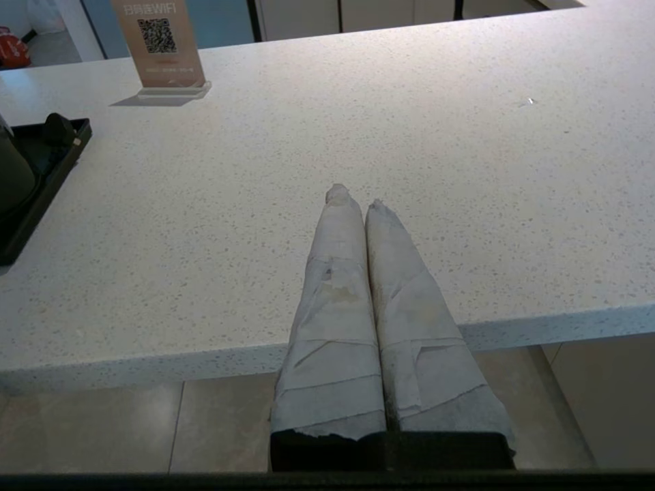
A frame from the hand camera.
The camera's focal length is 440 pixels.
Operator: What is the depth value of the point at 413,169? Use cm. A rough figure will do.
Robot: ~43 cm
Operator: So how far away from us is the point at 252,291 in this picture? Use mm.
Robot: ~334 mm
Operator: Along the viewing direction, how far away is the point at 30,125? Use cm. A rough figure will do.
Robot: ~55 cm
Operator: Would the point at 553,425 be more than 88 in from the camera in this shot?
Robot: no
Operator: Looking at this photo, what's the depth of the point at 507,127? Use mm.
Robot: ~472 mm
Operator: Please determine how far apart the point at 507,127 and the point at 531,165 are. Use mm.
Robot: ~72 mm
